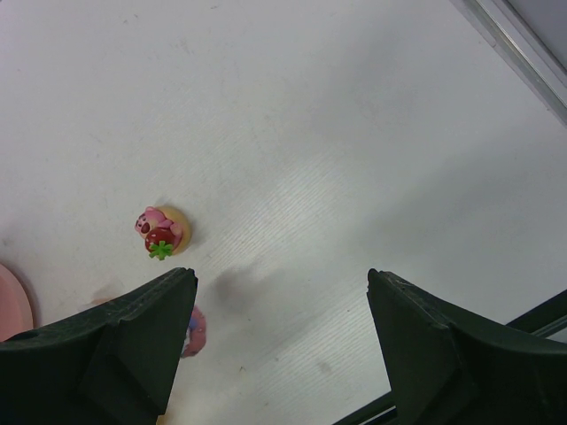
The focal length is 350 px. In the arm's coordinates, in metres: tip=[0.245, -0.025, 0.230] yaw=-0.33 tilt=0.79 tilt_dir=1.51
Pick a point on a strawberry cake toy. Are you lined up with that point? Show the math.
Strawberry cake toy: at (164, 227)
Spot straight below the gripper: (334, 206)
Gap right in the picture ~ -0.184 m
Gap up in the picture ~ -0.026 m
Picture right, in the arm's axes = (cos(yaw), sin(yaw)) = (cos(-0.33), sin(-0.33)) = (0.946, -0.324)
Picture up, in the arm's axes = (-sin(yaw), cos(yaw)) = (0.324, 0.946)
Move = gap right * picture right + gap up * picture up = -0.184 * (0.946, -0.324) + (-0.026) * (0.324, 0.946) = (-0.182, 0.035) m
Goal = tip + move = (0.245, -0.025) + (-0.182, 0.035) = (0.063, 0.010) m
Distance to move = sqrt((-0.182)**2 + 0.035**2) = 0.185 m
Lined up (within 0.02 m)? 0.185 >= 0.02, so no
